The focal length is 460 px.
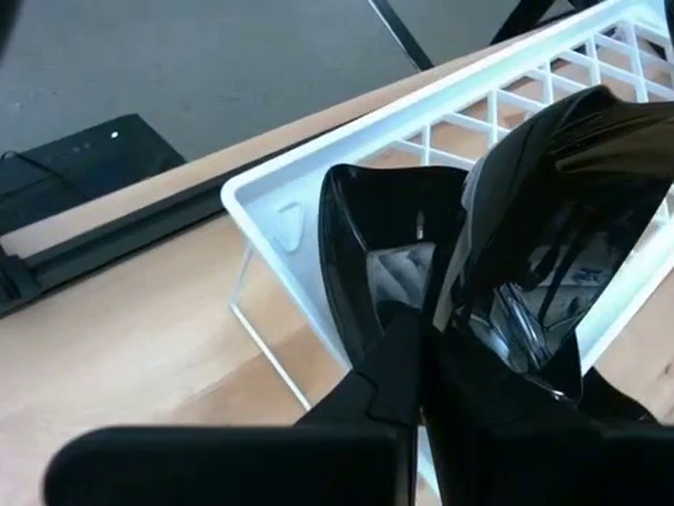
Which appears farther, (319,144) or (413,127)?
(413,127)

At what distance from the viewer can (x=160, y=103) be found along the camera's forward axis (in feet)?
4.312

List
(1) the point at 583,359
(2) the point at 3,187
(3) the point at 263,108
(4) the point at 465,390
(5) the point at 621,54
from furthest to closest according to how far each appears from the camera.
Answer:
1. (3) the point at 263,108
2. (2) the point at 3,187
3. (5) the point at 621,54
4. (1) the point at 583,359
5. (4) the point at 465,390

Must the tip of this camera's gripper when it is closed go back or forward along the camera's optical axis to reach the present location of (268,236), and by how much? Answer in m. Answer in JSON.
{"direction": "forward", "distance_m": 0.069}

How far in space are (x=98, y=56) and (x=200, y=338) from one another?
1.315 meters

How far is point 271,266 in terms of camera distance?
170 millimetres

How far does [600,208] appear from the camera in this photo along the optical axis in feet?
0.323

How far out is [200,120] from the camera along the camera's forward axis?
4.343 ft

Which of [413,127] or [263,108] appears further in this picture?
[263,108]

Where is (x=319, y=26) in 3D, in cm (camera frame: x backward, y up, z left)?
(-157.4, 77.9, 5.7)

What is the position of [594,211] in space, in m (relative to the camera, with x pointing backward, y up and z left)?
(-0.099, 0.010, -0.059)

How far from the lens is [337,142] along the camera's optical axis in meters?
0.192

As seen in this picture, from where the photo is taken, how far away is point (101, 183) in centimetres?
69.0

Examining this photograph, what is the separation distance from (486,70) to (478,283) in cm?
17.8

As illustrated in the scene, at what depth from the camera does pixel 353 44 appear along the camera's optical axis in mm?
1586

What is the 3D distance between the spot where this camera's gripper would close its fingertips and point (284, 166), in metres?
0.097

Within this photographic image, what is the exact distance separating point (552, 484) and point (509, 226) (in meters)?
0.067

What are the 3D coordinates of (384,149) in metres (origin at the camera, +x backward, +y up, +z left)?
(-0.212, 0.048, -0.022)

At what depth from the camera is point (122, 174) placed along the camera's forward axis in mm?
702

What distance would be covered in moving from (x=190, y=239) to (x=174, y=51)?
1.275 m

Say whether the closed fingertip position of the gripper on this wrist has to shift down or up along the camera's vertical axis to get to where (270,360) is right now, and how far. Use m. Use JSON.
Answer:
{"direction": "down", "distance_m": 0.051}

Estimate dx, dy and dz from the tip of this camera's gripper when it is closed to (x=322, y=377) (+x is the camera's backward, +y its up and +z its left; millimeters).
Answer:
(-202, -64, 30)

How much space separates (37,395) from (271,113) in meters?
1.228

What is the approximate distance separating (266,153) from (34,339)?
19.0cm

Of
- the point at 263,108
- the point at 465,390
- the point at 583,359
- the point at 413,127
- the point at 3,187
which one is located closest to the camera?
the point at 465,390

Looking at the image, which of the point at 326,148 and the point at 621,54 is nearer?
the point at 326,148

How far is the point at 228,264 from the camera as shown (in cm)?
32.3
